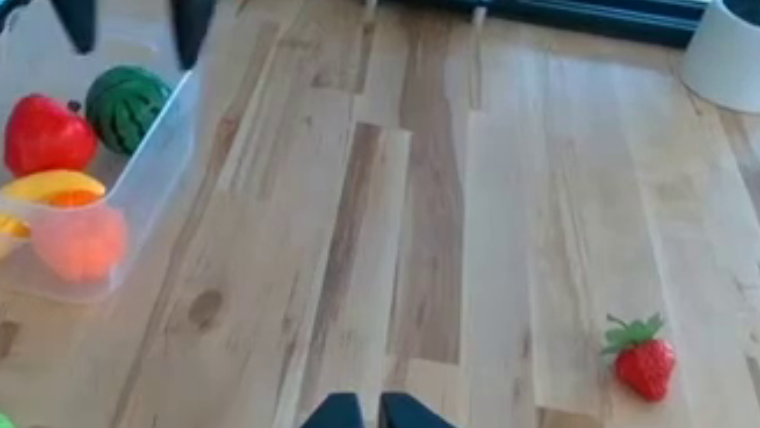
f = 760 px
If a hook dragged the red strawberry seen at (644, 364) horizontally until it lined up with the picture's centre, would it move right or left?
left
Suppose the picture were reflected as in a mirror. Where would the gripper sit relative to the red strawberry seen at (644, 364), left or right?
right
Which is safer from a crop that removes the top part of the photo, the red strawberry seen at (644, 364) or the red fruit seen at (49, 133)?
the red strawberry
